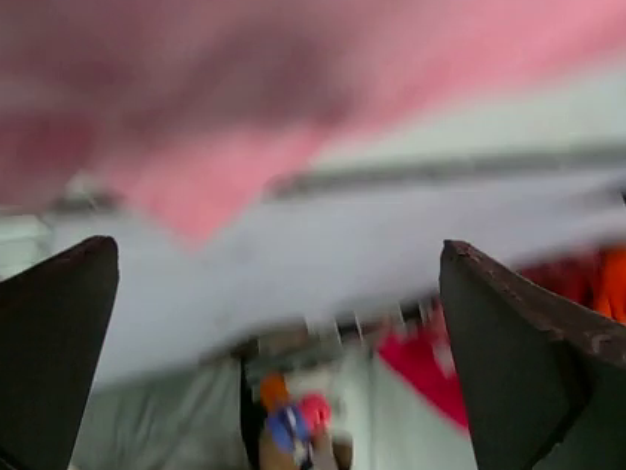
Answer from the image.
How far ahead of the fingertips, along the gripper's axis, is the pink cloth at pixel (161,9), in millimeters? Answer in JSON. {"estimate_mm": 21}
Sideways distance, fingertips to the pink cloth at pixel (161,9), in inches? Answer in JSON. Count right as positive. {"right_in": -0.9}
